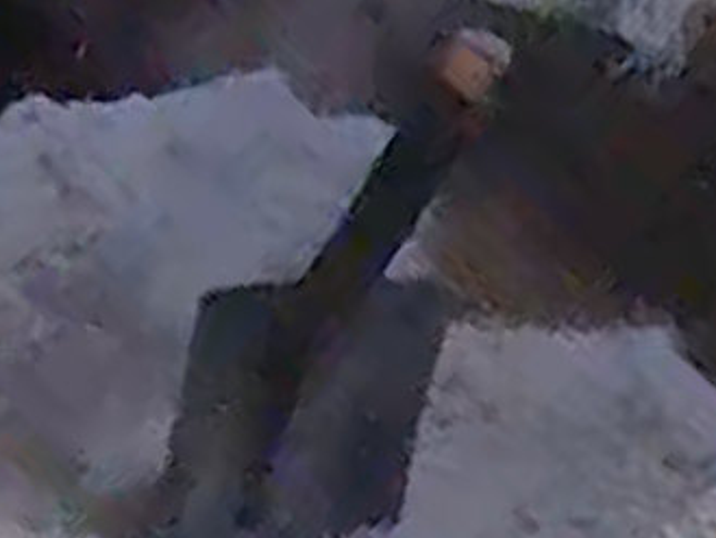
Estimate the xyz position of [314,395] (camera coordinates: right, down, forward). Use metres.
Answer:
(-0.032, 0.092, 1.214)

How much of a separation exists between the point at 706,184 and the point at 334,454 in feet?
1.137

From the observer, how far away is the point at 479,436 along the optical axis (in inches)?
50.36

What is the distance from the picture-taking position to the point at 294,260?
1212 millimetres

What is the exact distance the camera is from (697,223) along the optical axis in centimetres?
131.2

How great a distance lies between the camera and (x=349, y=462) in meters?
1.219

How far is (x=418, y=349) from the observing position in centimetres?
123.4

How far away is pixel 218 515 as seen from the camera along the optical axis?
1175 millimetres

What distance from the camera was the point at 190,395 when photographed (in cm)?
118.7

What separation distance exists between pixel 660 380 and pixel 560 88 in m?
0.237

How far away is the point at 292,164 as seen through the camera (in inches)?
48.08

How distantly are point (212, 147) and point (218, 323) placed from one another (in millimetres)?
135

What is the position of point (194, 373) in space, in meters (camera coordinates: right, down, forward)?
(-0.117, 0.075, 1.188)

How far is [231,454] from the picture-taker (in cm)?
119.3

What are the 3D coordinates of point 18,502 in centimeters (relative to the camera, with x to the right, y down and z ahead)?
(-22.4, 15.4, 108.0)
